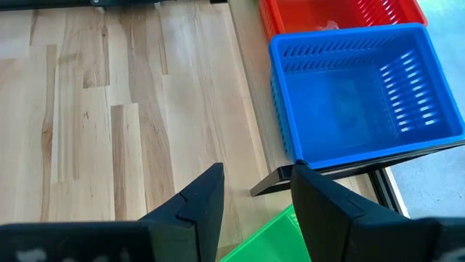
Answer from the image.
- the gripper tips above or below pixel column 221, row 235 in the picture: above
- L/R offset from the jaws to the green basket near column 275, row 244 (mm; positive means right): 43
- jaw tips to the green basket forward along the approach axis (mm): 173
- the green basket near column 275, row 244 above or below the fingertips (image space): below
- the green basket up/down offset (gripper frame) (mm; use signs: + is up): -225
